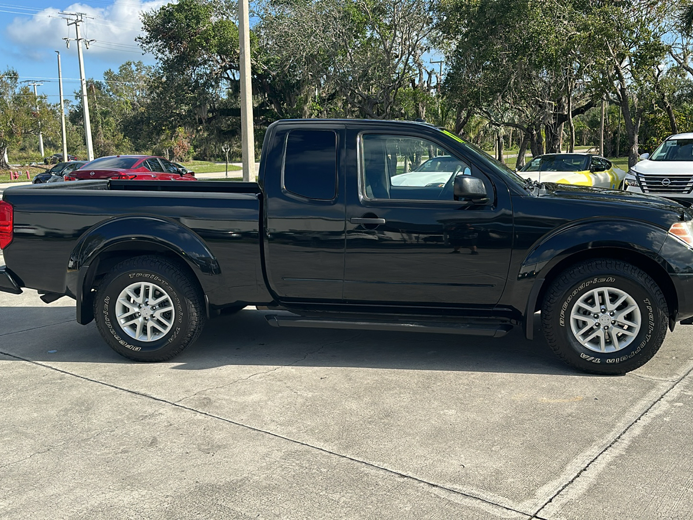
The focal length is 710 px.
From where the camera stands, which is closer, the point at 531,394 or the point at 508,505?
the point at 508,505

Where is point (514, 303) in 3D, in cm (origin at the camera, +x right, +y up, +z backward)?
(125, -32, -525)

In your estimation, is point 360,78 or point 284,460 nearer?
point 284,460

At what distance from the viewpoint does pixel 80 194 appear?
5.69 m

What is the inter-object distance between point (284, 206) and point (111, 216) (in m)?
1.39

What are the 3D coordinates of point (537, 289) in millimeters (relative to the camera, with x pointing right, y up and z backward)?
(1396, -213, -5170)

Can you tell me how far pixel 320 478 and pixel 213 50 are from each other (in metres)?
33.2

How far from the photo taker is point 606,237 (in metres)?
5.03

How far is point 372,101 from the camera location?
1282 inches

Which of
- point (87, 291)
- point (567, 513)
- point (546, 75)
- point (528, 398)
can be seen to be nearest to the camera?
point (567, 513)

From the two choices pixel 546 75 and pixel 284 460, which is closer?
pixel 284 460

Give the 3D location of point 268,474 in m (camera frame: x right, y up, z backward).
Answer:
(-0.41, -1.12, -3.73)

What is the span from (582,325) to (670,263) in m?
0.75

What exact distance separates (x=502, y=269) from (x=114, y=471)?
9.75 feet

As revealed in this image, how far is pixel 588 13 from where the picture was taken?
2443 cm

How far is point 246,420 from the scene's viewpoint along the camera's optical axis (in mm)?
4460

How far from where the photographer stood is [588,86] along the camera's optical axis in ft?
90.6

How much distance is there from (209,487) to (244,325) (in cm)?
336

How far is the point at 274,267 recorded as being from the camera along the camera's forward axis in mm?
5486

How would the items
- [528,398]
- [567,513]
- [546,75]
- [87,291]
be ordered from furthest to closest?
1. [546,75]
2. [87,291]
3. [528,398]
4. [567,513]

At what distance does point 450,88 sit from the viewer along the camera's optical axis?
29911 millimetres

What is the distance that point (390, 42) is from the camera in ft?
97.5

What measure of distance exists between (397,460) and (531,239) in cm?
208
